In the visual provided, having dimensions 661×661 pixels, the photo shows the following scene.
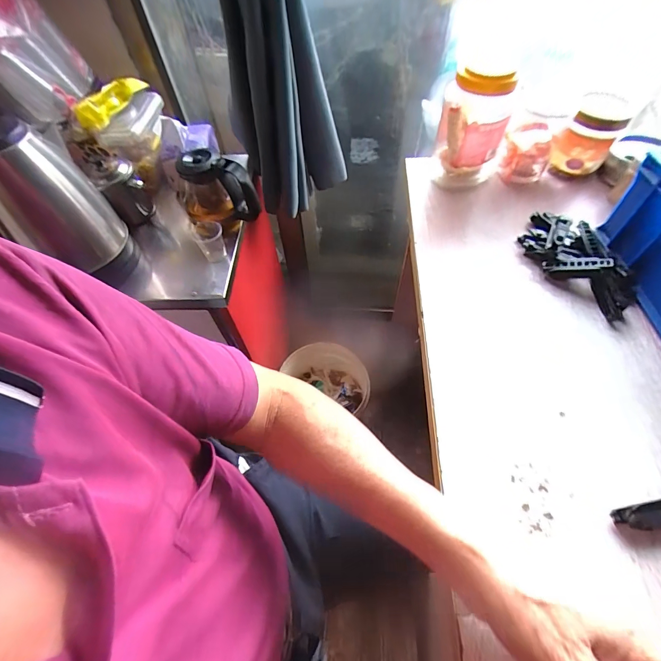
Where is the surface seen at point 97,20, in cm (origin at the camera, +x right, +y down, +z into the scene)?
(-47.7, -63.4, 69.9)

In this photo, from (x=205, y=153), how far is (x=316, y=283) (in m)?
1.103

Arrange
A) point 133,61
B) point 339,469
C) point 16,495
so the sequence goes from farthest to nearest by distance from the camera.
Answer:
1. point 133,61
2. point 339,469
3. point 16,495

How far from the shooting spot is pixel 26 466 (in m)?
0.151

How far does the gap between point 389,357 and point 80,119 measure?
1124 mm

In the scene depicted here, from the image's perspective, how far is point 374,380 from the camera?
4.538 feet

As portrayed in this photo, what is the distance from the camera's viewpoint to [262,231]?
72.2 centimetres

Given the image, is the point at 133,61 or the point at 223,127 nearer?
the point at 133,61

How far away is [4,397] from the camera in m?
0.161

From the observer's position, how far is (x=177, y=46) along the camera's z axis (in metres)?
0.843

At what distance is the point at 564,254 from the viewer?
464mm

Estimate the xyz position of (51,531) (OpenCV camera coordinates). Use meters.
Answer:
(-0.125, 0.090, 0.153)

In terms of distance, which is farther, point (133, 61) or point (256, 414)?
point (133, 61)

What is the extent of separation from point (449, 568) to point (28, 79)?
90.7 cm

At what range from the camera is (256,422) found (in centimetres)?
32.2

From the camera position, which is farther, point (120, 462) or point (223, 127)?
point (223, 127)

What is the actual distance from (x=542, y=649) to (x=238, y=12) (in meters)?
0.881

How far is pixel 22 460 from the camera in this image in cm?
15.0

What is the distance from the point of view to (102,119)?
2.094ft

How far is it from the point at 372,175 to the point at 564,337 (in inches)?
29.39

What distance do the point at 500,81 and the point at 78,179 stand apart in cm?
63.8

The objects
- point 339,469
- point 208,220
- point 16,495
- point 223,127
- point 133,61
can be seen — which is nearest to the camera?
point 16,495

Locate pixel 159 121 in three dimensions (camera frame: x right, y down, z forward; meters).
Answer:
(-0.338, -0.412, 0.674)
